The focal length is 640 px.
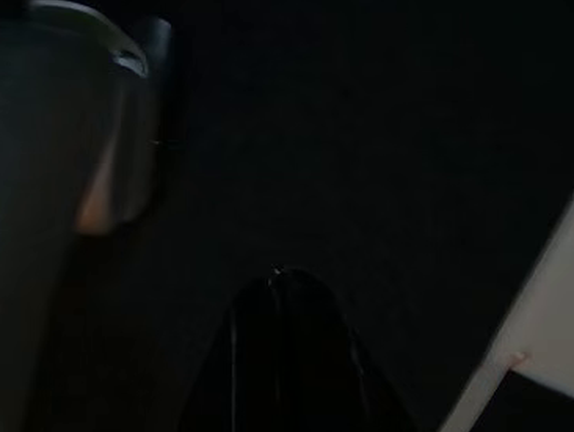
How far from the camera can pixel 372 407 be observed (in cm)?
7.6

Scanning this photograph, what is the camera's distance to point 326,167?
625 millimetres

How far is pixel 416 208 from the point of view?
2.094 feet

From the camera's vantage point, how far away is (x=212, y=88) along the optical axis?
0.60 m

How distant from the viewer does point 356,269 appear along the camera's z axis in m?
0.65

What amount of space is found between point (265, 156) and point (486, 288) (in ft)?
0.83

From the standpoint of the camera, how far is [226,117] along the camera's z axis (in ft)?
1.99

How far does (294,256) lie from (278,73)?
0.596ft

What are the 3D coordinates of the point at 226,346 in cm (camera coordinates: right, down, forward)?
(-0.8, 1.7, 8.4)

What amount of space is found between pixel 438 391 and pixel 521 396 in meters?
0.08

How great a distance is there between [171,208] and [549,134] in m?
0.37

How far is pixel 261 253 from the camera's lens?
2.101 ft

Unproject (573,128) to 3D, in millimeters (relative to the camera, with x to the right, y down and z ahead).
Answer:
(268, -84, 624)

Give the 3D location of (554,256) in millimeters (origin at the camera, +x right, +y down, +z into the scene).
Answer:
(257, 39, 648)

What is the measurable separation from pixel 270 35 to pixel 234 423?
552 millimetres

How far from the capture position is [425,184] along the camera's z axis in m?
0.63

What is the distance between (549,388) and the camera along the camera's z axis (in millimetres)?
666
